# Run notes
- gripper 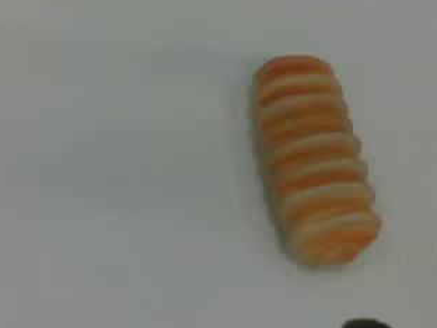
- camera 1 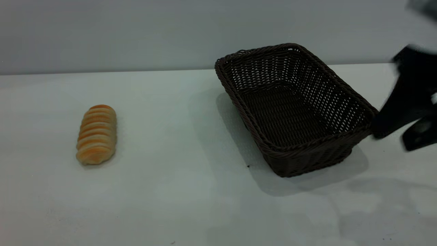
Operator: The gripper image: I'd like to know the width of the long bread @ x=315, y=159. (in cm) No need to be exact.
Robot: 7
